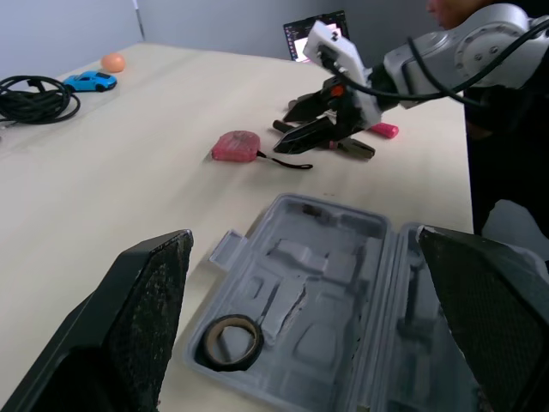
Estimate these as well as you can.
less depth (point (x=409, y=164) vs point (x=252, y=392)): point (x=252, y=392)
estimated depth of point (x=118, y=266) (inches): 2.8
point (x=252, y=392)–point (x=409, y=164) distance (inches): 12.5
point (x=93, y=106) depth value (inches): 21.3
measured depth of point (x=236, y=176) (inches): 15.1
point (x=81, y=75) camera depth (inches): 24.1
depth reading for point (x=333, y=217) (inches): 12.7
